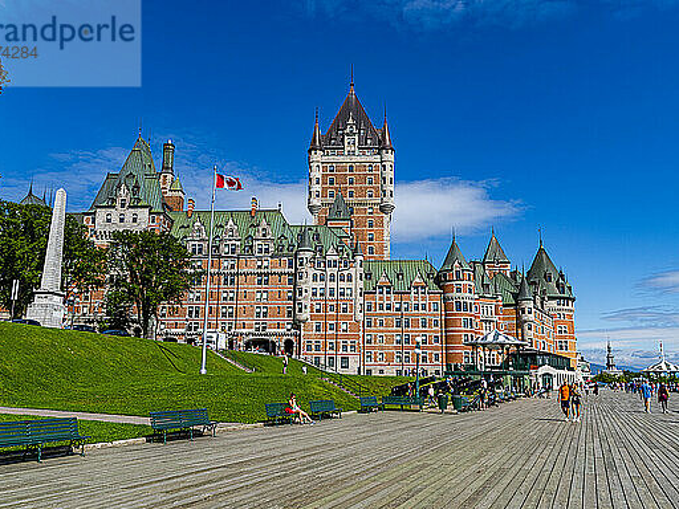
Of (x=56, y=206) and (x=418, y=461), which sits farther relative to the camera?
(x=56, y=206)

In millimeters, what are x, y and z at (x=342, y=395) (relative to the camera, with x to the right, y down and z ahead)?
(225, 9605, 40312)

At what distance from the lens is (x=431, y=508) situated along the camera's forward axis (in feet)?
35.4

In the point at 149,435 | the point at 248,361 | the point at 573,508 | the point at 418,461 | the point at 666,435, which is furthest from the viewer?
the point at 248,361

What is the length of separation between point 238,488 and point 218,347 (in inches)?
2593

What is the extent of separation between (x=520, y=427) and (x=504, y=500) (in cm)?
1719

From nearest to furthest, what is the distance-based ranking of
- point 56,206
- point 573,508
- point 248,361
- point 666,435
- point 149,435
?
point 573,508 → point 149,435 → point 666,435 → point 56,206 → point 248,361

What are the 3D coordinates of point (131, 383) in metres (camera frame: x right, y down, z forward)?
(-12.95, 8.07, 37.00)

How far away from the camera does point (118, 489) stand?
38.7 feet

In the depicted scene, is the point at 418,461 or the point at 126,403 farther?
the point at 126,403

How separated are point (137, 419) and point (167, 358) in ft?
104

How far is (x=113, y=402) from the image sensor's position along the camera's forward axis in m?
30.4

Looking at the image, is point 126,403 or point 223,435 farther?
point 126,403

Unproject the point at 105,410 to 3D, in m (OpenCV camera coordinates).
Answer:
(-10.87, 7.23, 27.52)

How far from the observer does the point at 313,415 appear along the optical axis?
94.7 ft

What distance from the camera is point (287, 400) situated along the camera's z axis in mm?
33094

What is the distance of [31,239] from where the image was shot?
61812 mm

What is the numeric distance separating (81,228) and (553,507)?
69.6 meters

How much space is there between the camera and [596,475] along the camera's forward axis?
48.8 ft

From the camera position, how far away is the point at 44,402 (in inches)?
1172

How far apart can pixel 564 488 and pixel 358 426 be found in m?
13.9

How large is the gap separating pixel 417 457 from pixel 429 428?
9353 mm

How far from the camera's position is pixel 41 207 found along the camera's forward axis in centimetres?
6387
